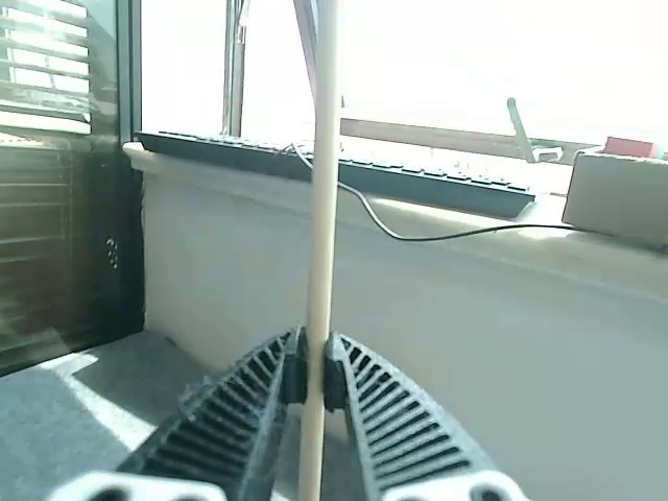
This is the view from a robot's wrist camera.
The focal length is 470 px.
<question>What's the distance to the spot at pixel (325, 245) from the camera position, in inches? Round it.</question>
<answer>Approximately 4 in.</answer>
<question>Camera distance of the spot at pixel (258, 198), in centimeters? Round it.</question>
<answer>Approximately 50 cm.</answer>
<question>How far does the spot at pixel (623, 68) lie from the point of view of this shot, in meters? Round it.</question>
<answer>Approximately 0.65 m.</answer>
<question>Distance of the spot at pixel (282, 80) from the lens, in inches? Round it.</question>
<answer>Approximately 33 in.</answer>
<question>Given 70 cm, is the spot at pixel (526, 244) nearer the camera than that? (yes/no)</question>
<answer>Yes.</answer>
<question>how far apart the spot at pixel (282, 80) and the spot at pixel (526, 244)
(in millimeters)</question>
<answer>Approximately 633 mm.</answer>
